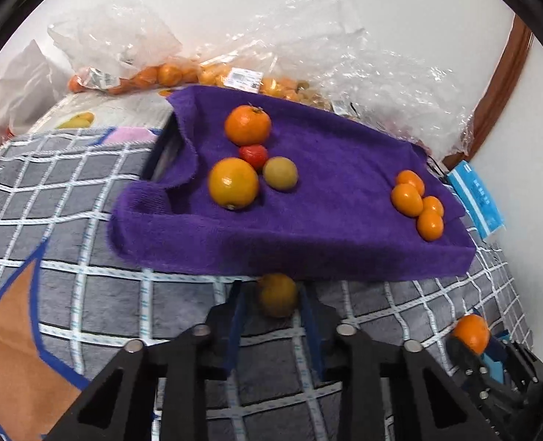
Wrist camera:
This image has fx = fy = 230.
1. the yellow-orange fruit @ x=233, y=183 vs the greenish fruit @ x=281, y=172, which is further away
the greenish fruit
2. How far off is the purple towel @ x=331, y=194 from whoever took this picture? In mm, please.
198 mm
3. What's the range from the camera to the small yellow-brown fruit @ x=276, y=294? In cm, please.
10.8 cm
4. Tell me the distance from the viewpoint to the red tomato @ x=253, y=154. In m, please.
0.173 m
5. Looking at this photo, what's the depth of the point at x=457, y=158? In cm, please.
50.2 cm
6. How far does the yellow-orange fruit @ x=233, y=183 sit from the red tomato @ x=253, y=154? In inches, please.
1.9 in
